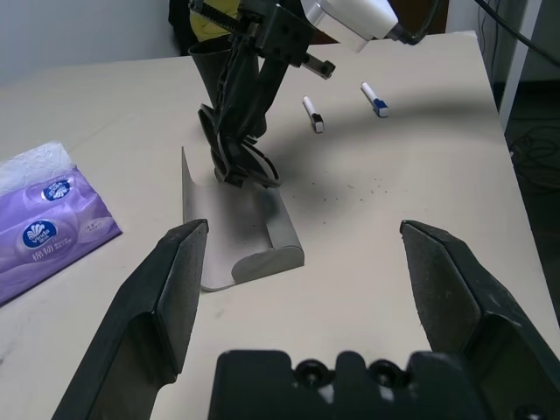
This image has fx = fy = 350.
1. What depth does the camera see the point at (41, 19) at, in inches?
Its depth is about 54.3 inches.
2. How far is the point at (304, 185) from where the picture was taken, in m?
Roughly 0.347 meters from the viewpoint.
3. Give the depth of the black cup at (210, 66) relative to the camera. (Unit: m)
Approximately 0.372 meters.
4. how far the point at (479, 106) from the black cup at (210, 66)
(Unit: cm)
Around 31.5 centimeters, point to point.
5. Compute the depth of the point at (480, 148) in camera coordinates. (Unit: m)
0.340 meters from the camera.
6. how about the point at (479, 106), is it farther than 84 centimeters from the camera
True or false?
false
